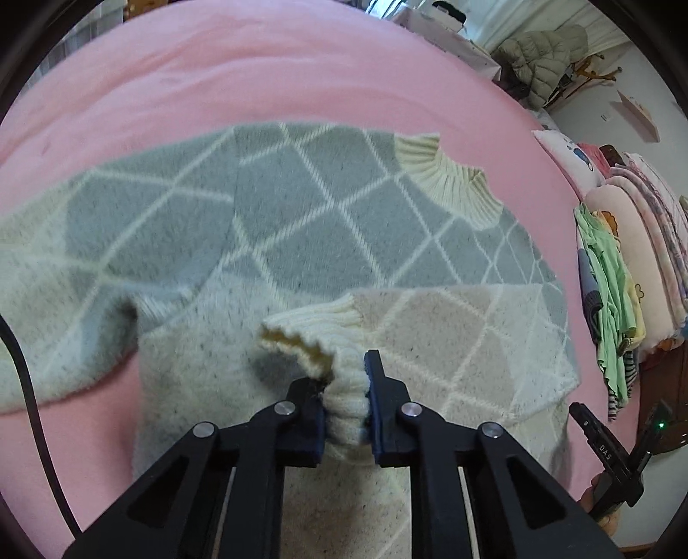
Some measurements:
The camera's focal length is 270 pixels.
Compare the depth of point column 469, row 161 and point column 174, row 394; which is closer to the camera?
point column 174, row 394
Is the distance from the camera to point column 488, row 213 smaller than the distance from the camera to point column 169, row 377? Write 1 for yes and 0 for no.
0
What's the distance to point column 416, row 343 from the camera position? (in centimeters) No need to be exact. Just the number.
16
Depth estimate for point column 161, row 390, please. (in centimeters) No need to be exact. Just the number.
10
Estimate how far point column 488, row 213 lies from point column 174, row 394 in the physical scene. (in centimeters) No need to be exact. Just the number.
35
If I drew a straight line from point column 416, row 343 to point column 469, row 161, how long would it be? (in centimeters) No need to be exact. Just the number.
31
